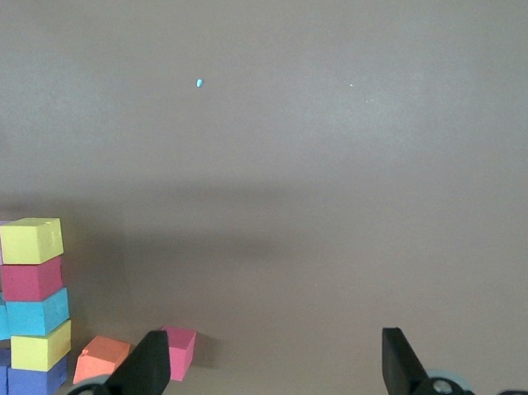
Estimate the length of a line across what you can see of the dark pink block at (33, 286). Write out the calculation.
True span ≈ 6.0 cm
Edge pixels: (30, 264), (35, 300)
Apparent span = √((35 - 30)² + (300 - 264)²) = 36 px
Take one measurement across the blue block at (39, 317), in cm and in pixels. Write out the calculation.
True span ≈ 5.8 cm
Edge pixels: (35, 301), (44, 335)
Apparent span = √((44 - 35)² + (335 - 301)²) = 35 px
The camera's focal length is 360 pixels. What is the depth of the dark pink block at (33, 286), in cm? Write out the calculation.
Distance from the camera = focal length × true span / apparent span = 360 × 6.0 / 36 = 60.0 cm
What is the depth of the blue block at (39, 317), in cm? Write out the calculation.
Distance from the camera = focal length × true span / apparent span = 360 × 5.8 / 35 = 59.7 cm
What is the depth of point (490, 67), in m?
0.57
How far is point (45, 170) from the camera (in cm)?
60.7
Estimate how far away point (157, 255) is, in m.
0.63
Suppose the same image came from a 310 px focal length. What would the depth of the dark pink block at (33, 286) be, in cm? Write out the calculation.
Distance from the camera = focal length × true span / apparent span = 310 × 6.0 / 36 = 51.7 cm
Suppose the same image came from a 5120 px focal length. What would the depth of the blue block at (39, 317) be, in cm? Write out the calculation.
Distance from the camera = focal length × true span / apparent span = 5120 × 5.8 / 35 = 848.5 cm
